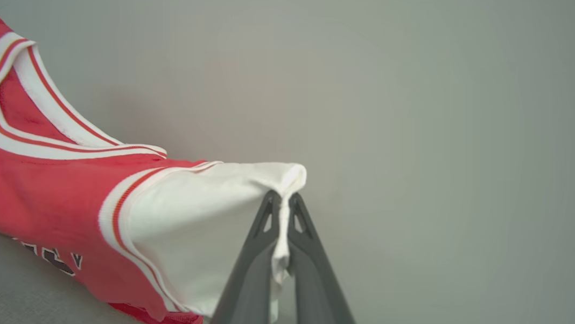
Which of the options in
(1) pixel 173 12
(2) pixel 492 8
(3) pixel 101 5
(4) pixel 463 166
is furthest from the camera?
(3) pixel 101 5

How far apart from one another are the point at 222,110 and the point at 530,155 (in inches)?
11.81

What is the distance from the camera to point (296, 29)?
0.804 ft

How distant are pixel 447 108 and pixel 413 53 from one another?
0.054 metres

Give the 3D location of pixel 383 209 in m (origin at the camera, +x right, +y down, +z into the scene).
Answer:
(0.106, 0.054, 0.298)

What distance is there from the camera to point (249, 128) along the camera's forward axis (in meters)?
0.311

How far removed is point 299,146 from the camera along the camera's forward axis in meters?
0.297

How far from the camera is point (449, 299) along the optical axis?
0.325 meters

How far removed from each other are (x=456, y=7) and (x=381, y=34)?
0.055m

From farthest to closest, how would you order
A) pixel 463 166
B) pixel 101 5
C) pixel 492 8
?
1. pixel 101 5
2. pixel 463 166
3. pixel 492 8

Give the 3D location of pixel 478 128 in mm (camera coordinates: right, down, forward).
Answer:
(160, -28, 229)

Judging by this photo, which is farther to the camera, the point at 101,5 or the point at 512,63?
the point at 101,5

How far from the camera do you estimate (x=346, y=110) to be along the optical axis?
0.261 m

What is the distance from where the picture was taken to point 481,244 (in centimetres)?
27.6

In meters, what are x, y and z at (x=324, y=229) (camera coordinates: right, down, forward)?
(0.047, 0.088, 0.341)

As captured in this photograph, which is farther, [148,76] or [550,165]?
[148,76]

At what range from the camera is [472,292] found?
30.8 centimetres

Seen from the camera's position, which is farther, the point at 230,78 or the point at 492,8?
the point at 230,78

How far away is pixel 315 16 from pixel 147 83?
0.231 m

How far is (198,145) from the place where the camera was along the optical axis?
351mm

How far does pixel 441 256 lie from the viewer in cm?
30.0

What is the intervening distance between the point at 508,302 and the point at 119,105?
55.5 cm

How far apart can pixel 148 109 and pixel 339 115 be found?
0.856 ft
